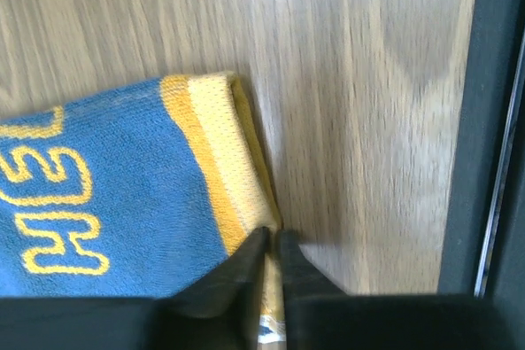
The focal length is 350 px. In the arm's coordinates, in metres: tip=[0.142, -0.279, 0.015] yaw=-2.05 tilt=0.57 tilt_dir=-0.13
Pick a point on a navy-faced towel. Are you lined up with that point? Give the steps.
Navy-faced towel: at (106, 192)
Where the gripper would land: (274, 230)
Gap right in the picture ≈ -0.070 m
Gap up in the picture ≈ 0.018 m
Picture right, in the arm's axes = (cos(yaw), sin(yaw)) = (cos(-2.05), sin(-2.05)) = (-0.461, -0.887)
Picture up, in the arm's axes = (-sin(yaw), cos(yaw)) = (0.887, -0.461)
Move = gap right × picture right + gap up × picture up = -0.070 × (-0.461, -0.887) + 0.018 × (0.887, -0.461) = (0.048, 0.054) m
New position = tip + move = (0.142, -0.279) + (0.048, 0.054) = (0.190, -0.225) m
Length of the move = √(0.048² + 0.054²) = 0.072 m
Lined up (within 0.02 m)? 0.072 ≥ 0.02, so no
